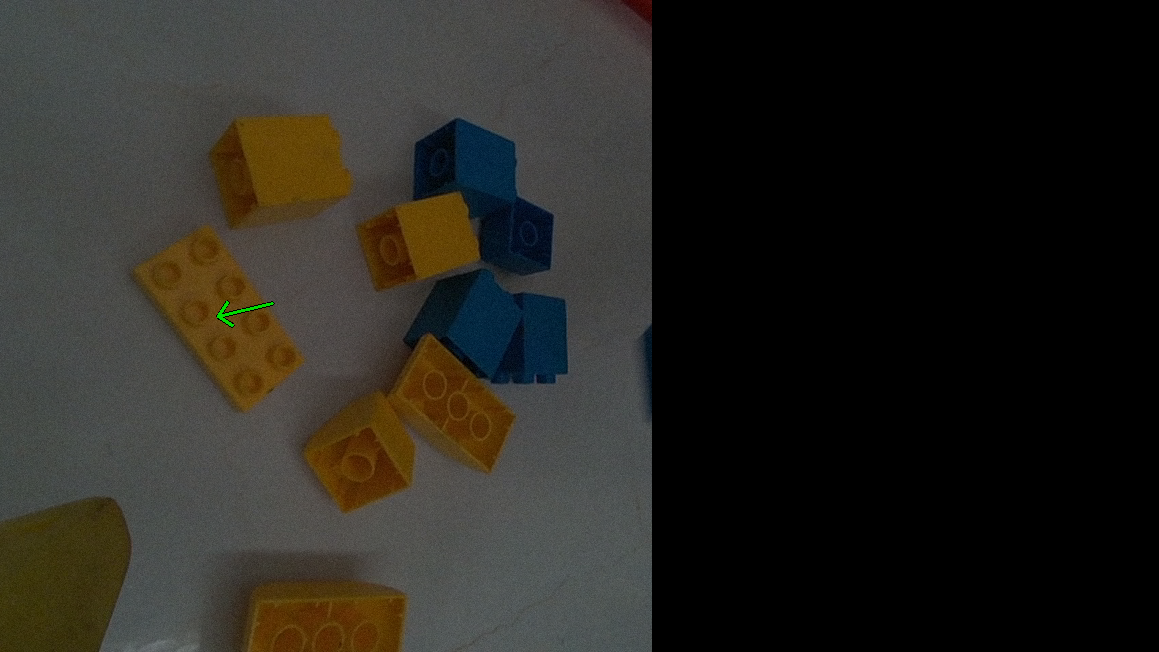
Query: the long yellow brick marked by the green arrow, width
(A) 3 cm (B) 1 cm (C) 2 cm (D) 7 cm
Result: (A)
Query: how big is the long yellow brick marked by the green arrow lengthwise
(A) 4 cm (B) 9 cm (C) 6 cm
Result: (C)
